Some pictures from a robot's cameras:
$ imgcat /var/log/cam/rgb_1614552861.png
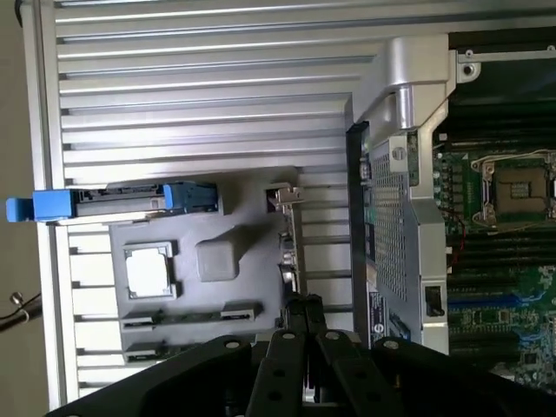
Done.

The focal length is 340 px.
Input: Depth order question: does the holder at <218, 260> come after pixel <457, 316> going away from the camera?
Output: Nope.
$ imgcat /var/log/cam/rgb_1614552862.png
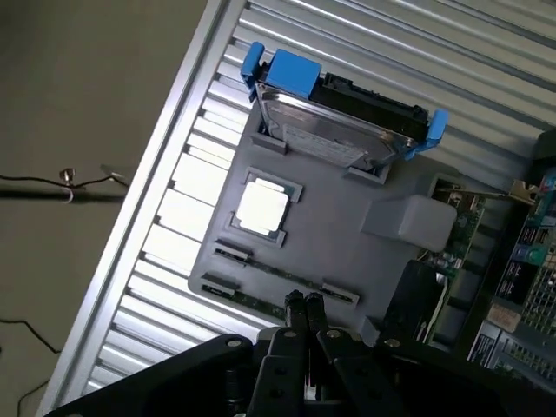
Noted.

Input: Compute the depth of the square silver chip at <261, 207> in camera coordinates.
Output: 32 centimetres.
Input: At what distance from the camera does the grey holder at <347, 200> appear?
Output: 34 centimetres.
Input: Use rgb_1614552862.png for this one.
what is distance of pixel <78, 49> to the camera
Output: 118 centimetres.
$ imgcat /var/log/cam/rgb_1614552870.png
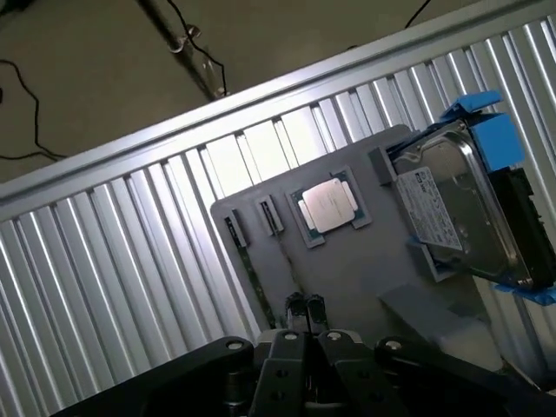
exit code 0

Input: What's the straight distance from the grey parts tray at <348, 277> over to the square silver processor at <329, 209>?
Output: 7 centimetres.
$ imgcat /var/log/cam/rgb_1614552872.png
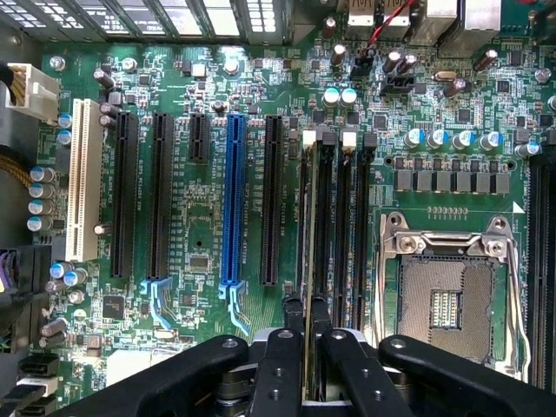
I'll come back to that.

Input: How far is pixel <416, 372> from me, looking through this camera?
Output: 9 centimetres.
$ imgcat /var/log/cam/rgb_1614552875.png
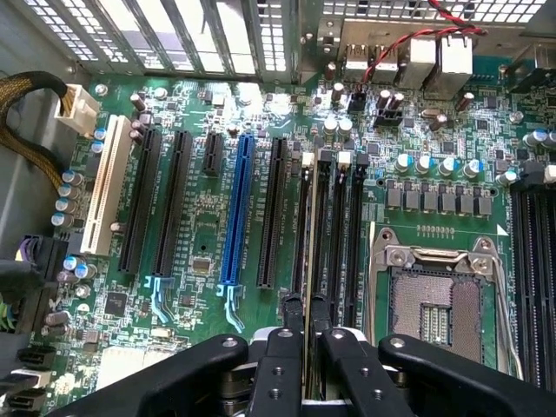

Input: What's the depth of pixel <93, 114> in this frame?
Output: 22 centimetres.
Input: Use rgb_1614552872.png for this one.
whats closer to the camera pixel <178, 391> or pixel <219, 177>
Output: Pixel <178, 391>.
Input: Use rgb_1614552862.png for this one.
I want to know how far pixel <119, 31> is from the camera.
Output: 118 centimetres.
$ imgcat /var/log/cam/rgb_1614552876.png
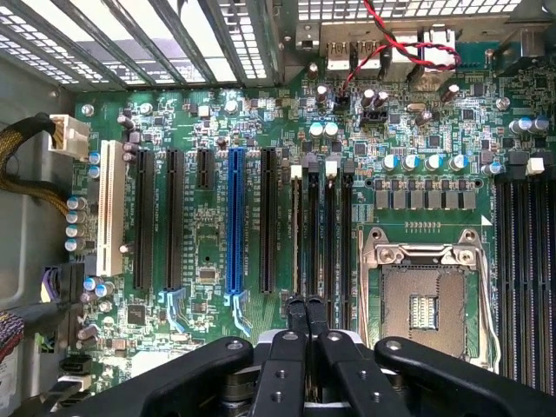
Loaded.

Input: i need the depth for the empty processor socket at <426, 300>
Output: 21 centimetres.
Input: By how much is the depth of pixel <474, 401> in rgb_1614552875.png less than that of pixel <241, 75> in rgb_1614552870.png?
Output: 106 centimetres.
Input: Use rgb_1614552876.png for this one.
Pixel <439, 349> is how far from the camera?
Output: 20 centimetres.
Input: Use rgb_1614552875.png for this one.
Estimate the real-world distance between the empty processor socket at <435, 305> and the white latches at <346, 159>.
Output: 9 centimetres.
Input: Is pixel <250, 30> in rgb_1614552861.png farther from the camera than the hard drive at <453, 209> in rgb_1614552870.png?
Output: Yep.
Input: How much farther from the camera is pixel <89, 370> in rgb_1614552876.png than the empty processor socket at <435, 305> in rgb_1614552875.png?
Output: 4 centimetres.
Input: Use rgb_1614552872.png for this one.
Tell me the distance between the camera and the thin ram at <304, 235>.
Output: 19 centimetres.
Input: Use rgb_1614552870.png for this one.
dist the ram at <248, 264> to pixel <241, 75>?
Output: 96 centimetres.
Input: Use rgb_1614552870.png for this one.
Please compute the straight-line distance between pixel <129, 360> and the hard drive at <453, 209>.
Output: 32 centimetres.
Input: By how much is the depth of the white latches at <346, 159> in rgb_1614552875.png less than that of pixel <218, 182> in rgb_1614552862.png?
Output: 16 centimetres.
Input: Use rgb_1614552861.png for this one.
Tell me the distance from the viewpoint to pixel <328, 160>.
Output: 38 centimetres.
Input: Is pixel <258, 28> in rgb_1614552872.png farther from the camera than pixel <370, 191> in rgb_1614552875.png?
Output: Nope.
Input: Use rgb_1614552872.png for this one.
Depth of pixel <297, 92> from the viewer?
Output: 19 centimetres.
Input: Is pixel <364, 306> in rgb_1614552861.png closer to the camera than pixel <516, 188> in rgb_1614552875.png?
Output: Nope.
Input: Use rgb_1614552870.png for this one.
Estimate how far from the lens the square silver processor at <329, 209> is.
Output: 31 centimetres.
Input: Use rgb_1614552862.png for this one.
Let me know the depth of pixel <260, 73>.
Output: 19 centimetres.
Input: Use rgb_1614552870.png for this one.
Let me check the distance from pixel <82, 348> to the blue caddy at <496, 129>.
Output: 39 centimetres.
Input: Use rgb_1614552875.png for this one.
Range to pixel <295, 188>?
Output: 21 centimetres.
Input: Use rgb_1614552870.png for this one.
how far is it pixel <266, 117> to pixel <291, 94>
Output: 3 centimetres.
